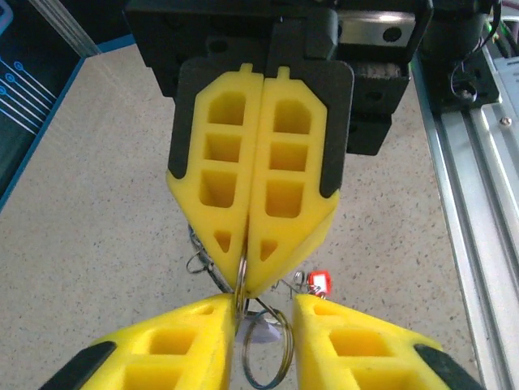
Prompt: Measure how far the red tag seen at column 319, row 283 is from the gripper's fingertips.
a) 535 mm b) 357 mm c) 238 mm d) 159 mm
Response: c

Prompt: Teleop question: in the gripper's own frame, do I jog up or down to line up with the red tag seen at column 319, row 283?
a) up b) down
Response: b

